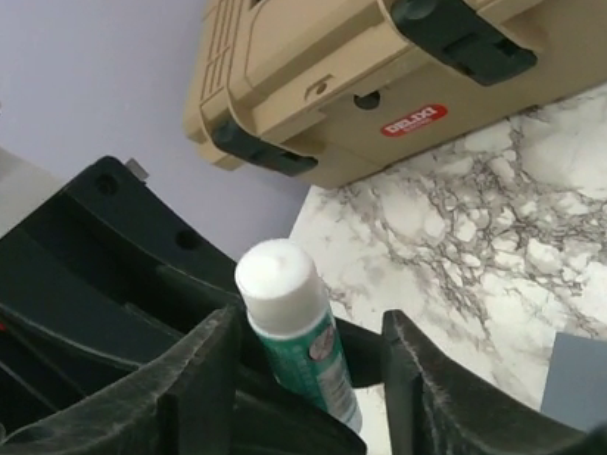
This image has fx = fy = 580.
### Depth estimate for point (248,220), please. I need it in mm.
831 mm

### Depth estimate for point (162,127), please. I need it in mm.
740 mm

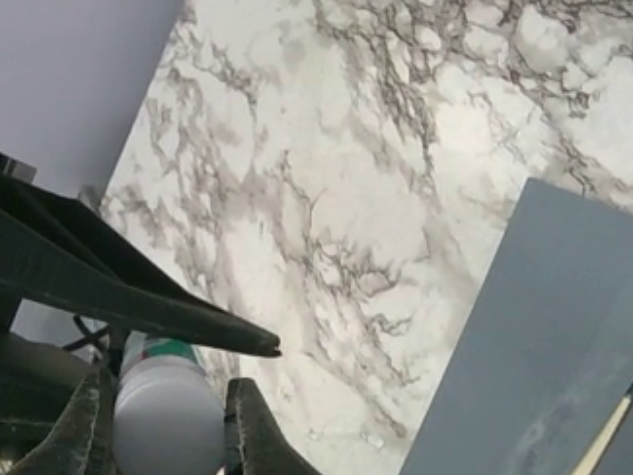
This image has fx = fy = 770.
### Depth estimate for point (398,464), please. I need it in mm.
410 mm

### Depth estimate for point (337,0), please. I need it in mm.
518 mm

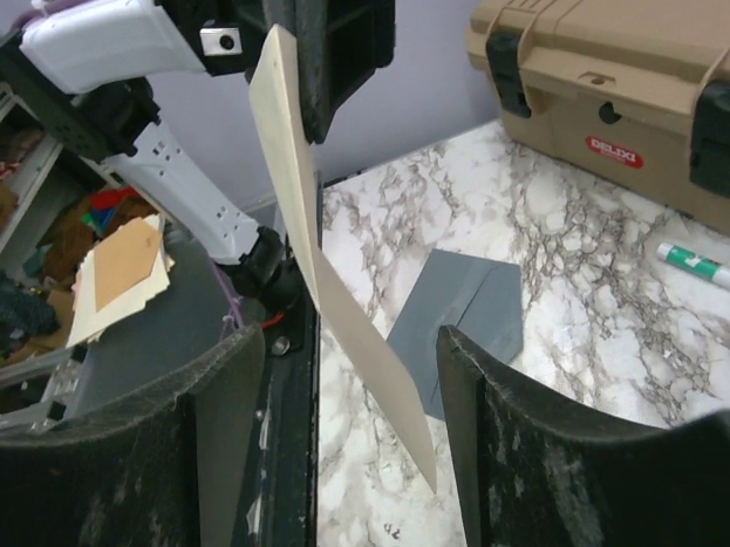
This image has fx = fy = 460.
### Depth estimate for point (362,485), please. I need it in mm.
515 mm

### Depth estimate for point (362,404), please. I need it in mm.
575 mm

